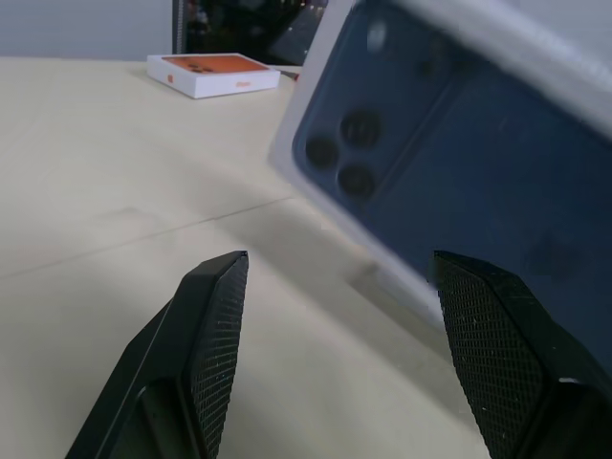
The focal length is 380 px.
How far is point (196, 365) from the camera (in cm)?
6.2
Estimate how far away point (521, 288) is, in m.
0.074
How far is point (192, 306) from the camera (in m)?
0.070
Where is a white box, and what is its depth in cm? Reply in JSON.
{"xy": [201, 76], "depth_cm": 48.5}
